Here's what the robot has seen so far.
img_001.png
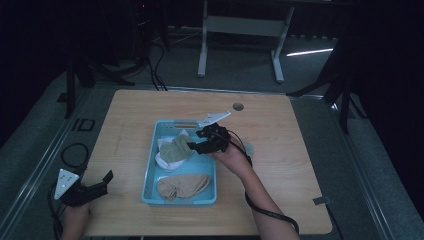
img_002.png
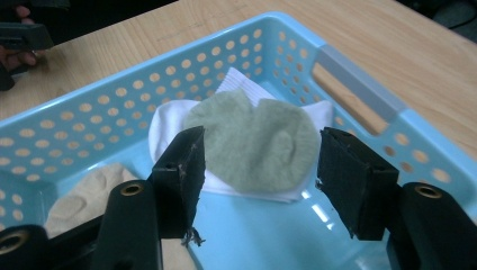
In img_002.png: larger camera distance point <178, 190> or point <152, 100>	point <152, 100>
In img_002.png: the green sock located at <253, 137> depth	20.5 cm
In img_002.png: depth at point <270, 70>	27.0 cm
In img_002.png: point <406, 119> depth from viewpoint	15.8 cm
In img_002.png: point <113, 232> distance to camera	5.3 cm
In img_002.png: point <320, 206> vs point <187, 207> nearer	point <187, 207>
